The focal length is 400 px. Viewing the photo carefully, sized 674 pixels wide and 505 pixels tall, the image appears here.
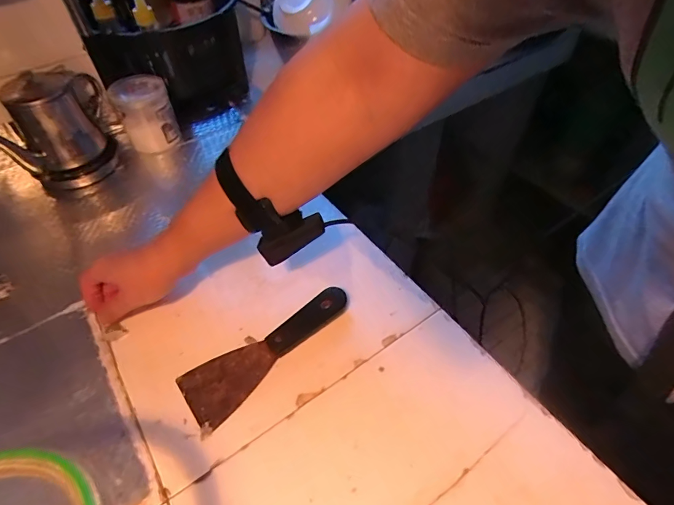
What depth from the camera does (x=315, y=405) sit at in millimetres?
404

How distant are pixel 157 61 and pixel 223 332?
0.491m

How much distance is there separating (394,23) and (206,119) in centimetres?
57.8

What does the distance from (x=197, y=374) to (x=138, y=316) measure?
0.108 metres

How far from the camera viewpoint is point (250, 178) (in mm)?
347

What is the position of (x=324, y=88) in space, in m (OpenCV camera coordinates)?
(-0.009, -0.123, 0.302)

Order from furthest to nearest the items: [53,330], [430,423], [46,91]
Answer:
[46,91]
[53,330]
[430,423]

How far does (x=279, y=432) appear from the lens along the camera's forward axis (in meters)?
0.388

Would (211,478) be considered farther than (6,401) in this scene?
No

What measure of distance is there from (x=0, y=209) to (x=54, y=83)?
7.73 inches

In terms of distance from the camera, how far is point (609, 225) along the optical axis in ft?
1.568

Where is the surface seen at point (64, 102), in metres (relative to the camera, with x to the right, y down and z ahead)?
(-0.376, -0.206, 0.557)

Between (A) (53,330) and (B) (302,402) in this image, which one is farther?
(A) (53,330)

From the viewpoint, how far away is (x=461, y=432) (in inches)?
15.16

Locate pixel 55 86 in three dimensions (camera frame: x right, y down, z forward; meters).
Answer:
(-0.400, -0.236, 0.575)

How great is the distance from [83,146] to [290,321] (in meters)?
0.449

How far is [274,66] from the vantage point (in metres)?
0.912

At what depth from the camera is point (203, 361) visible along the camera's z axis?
1.416ft

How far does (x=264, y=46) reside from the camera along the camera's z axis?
960mm

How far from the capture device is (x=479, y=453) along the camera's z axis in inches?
14.67

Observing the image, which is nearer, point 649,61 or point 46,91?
point 649,61

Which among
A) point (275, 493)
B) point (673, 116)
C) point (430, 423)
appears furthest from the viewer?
point (430, 423)

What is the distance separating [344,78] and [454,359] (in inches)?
11.91
